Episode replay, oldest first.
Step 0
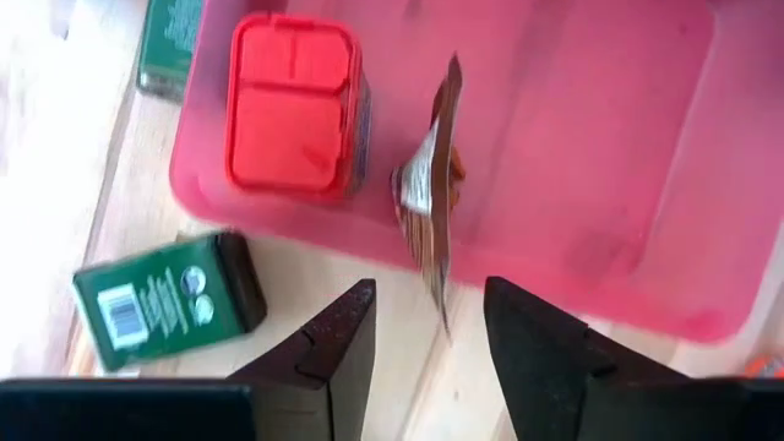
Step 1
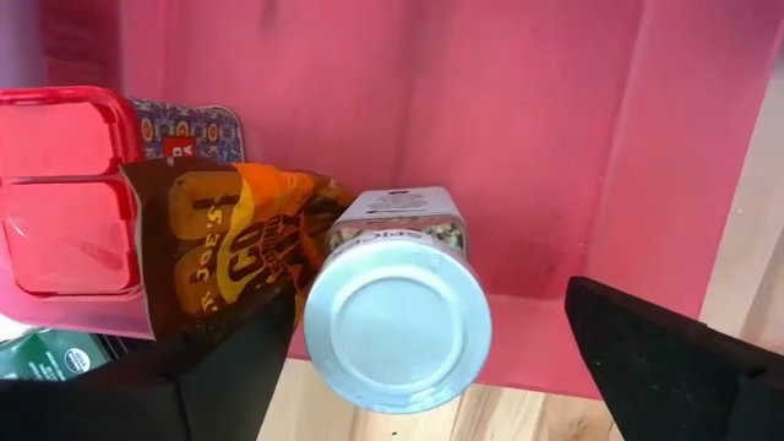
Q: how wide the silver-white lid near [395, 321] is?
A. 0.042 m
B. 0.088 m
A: A.
